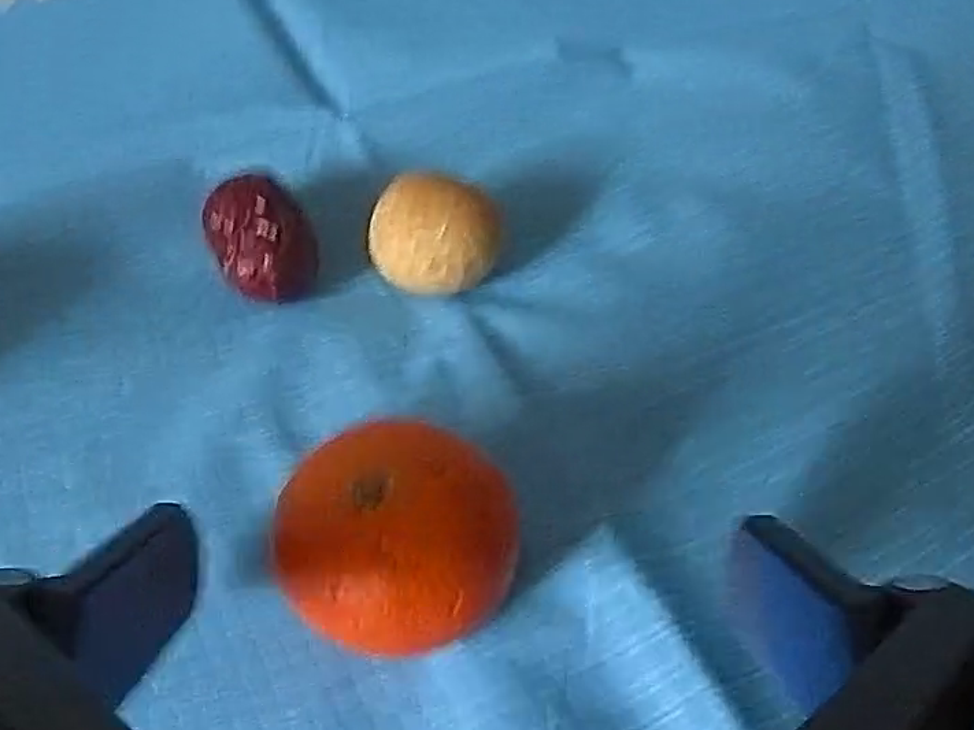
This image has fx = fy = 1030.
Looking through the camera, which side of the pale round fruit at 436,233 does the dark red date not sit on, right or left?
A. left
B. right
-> B
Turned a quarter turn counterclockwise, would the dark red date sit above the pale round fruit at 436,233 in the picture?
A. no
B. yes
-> A
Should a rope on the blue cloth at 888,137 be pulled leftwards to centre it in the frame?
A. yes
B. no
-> A
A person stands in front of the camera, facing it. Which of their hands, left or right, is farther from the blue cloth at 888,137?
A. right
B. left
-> A
